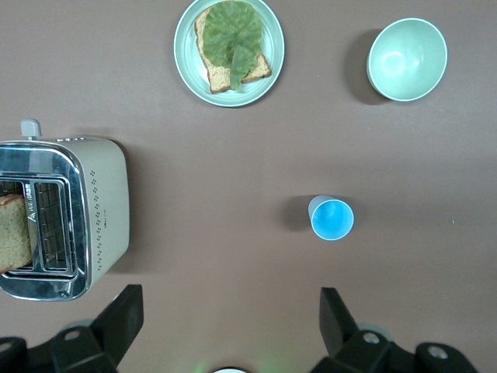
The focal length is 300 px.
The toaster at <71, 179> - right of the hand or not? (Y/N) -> N
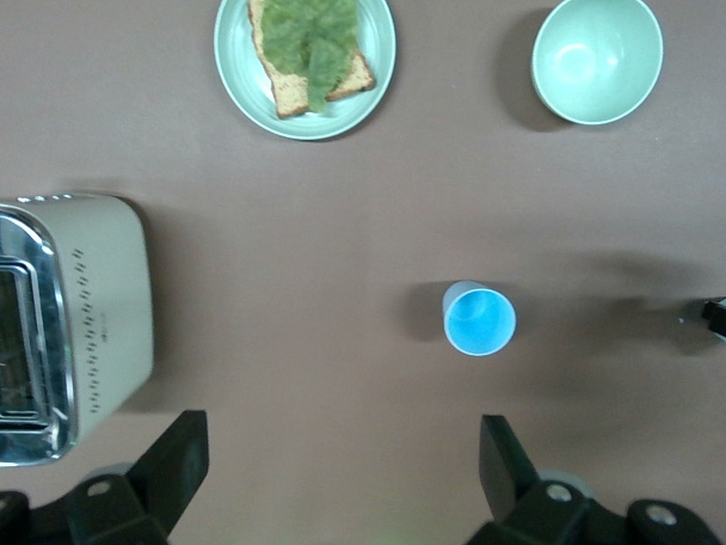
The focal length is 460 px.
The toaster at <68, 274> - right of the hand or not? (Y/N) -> N
